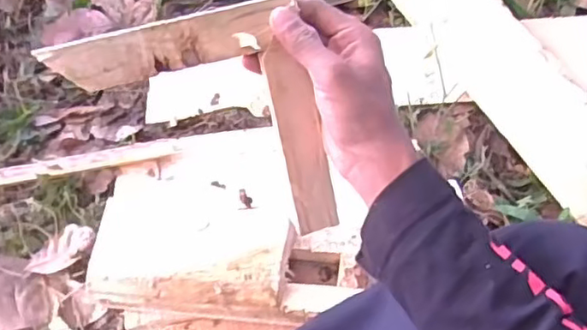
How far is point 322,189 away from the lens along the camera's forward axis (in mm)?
450

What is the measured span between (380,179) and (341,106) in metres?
0.053

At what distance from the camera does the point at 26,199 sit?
676mm

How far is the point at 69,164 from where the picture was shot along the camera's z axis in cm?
68.4

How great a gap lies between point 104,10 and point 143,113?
6.23 inches

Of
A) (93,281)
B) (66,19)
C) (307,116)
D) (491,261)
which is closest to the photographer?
(491,261)

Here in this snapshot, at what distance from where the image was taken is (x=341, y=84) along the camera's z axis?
378 mm

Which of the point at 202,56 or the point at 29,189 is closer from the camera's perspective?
the point at 202,56

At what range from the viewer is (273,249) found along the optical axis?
1.892ft

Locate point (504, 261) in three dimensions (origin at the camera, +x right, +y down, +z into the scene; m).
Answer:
(0.131, 0.059, 0.380)

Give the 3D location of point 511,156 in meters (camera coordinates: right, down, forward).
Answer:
(0.260, -0.011, 0.726)

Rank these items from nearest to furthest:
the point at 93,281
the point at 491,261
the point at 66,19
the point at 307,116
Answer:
the point at 491,261 → the point at 307,116 → the point at 93,281 → the point at 66,19

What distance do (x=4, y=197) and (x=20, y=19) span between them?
25.7cm

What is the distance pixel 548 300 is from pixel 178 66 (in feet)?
0.891

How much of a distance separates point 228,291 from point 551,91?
44.8cm

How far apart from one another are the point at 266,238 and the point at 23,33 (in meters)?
0.464

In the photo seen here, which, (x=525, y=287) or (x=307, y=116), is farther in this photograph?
(x=307, y=116)

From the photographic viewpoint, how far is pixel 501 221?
64.9 centimetres

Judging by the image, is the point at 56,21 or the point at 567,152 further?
the point at 56,21

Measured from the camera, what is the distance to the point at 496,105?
72.8cm

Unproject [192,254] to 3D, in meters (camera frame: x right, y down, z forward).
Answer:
(-0.096, 0.083, 0.581)

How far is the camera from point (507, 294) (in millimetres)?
364

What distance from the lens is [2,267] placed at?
649 mm
